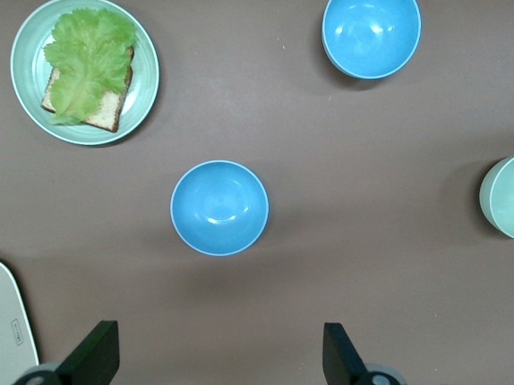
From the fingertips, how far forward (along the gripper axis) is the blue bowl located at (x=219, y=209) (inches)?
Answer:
13.9 in
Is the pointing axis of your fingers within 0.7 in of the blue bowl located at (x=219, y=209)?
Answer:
No
